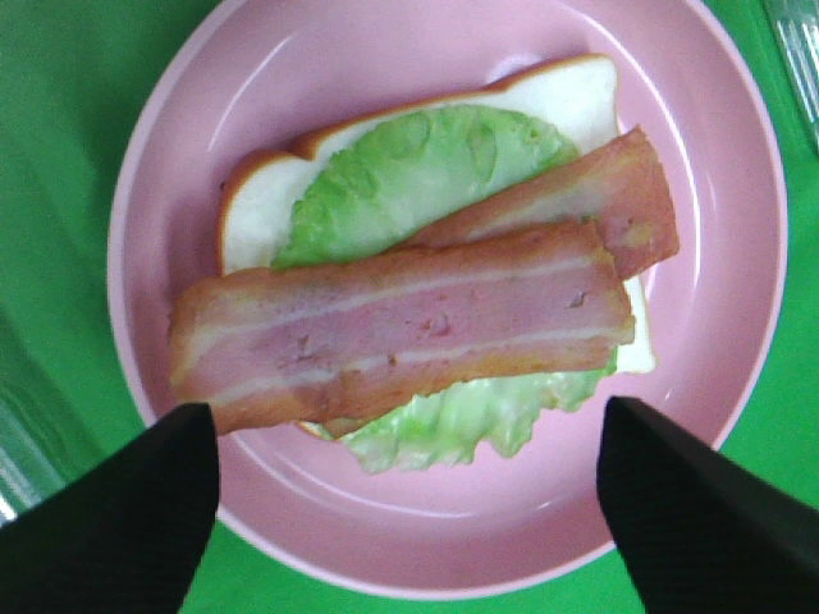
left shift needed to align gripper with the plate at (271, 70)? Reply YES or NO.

YES

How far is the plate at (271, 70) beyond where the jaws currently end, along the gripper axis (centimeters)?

8.6 centimeters

